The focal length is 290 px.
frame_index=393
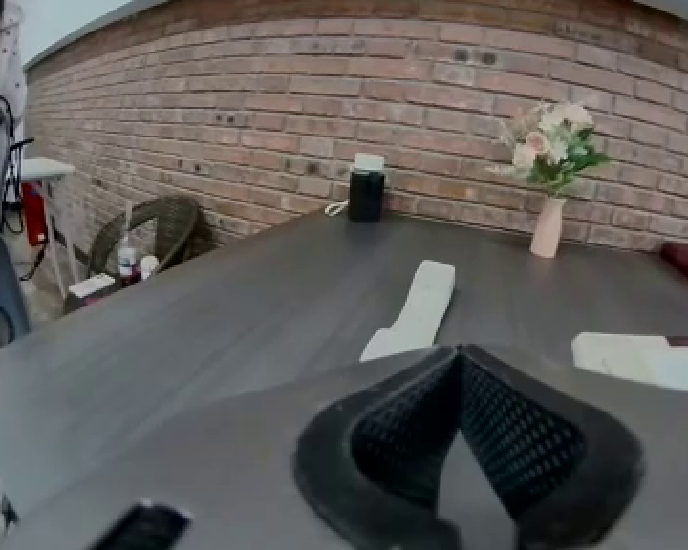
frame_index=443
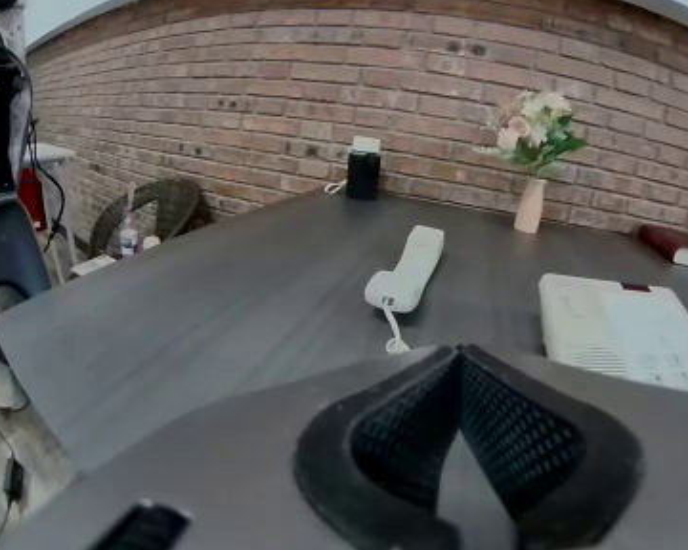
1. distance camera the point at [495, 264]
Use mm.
417
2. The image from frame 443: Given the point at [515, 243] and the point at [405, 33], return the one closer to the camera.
point at [515, 243]
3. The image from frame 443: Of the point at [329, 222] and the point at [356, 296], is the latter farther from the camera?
no
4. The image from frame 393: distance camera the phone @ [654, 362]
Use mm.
142
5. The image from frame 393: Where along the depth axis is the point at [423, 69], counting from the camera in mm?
587
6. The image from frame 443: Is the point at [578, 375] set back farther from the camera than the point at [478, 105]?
no
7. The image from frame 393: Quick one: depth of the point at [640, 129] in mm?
384
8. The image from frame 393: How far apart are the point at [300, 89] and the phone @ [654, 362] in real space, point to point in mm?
950
